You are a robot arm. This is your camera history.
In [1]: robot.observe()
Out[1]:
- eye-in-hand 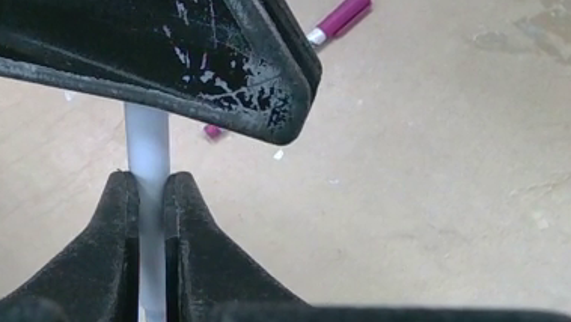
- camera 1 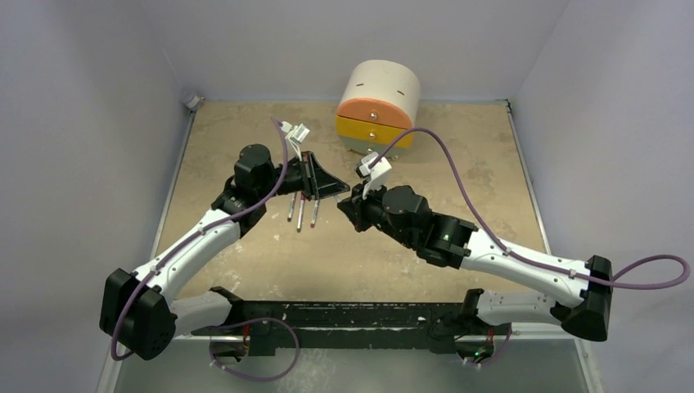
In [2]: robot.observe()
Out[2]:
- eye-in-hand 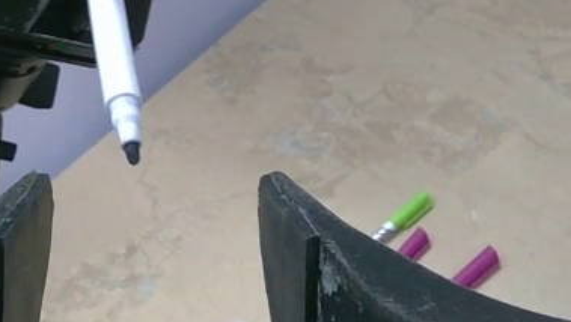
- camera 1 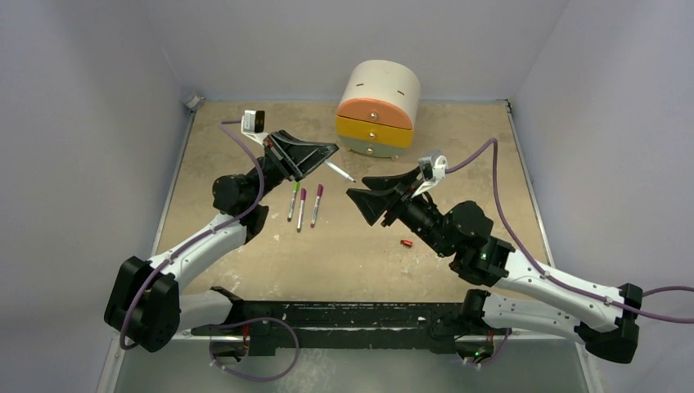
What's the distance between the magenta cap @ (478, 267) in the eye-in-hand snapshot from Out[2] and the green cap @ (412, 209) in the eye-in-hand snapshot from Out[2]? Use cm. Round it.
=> My estimate is 8 cm.
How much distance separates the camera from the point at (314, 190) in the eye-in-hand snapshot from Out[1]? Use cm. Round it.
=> Maybe 41 cm.
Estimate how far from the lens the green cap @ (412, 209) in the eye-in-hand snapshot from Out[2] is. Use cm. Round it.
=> I'd say 58 cm.
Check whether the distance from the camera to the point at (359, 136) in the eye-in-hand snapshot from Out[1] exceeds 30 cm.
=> Yes.
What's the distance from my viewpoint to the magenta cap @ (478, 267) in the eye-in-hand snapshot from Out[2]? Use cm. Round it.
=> I'd say 52 cm.
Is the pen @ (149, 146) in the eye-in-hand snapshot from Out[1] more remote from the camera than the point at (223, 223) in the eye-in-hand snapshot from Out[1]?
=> No.
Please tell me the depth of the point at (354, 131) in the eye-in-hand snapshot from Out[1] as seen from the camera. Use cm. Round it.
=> Its depth is about 42 cm.
